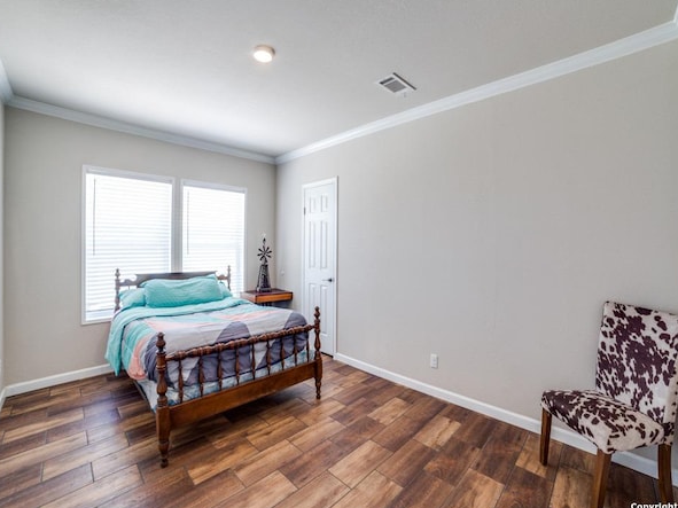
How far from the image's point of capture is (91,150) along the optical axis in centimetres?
339

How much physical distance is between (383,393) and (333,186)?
244cm

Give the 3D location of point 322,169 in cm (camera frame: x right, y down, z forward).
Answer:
(-21, -112, 416)

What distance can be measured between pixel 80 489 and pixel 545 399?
9.35 feet

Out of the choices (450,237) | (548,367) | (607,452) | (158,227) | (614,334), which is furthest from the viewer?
(158,227)

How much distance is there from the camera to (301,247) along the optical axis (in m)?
4.55

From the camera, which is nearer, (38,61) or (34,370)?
(38,61)

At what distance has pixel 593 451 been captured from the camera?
220 cm

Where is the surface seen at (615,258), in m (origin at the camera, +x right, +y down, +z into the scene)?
(1.82, 0.03, 2.10)

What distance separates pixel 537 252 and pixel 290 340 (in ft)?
7.01

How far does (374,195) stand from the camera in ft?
11.6

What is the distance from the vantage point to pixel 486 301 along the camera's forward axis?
269 cm

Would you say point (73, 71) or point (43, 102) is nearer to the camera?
point (73, 71)

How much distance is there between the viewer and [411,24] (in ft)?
6.30

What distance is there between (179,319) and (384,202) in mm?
2329

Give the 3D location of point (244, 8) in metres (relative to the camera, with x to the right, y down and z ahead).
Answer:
(-0.54, -1.41, 1.81)

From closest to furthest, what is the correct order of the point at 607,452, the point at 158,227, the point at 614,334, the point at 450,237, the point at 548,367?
the point at 607,452 → the point at 614,334 → the point at 548,367 → the point at 450,237 → the point at 158,227

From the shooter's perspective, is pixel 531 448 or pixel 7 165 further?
pixel 7 165

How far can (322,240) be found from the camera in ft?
13.7

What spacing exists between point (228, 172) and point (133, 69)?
6.70ft

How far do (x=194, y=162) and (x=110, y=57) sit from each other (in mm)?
1866

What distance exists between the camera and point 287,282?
15.8 feet

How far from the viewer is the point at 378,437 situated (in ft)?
7.88
